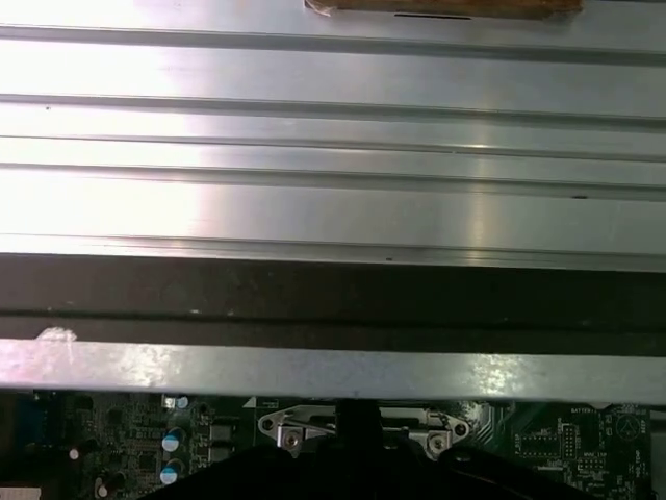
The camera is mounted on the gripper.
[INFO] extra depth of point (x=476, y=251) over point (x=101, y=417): 39 mm
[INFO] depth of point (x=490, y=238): 238 mm
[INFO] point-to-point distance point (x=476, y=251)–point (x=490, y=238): 12 mm
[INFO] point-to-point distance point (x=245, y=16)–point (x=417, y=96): 111 mm
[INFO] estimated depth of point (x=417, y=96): 237 mm
